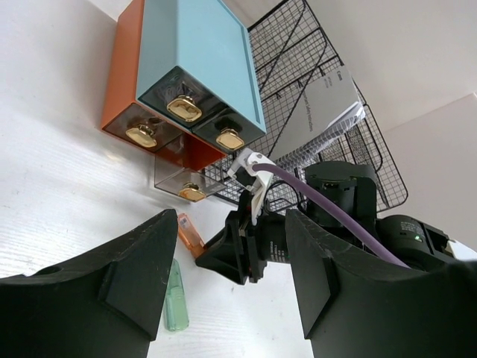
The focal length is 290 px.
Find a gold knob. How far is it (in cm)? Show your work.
Pixel: (182, 106)
Edges: (173, 100), (200, 116)
Size in pixels = √((200 - 173)² + (116 - 100)²) = 31 px
Actual size ≈ 3.6 cm
Depth = focal length · actual size / size in pixels = 290 · 3.6 / 31 = 33.7 cm
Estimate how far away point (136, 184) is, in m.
0.38
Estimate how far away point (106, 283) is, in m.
0.07
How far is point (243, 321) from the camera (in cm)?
44.2
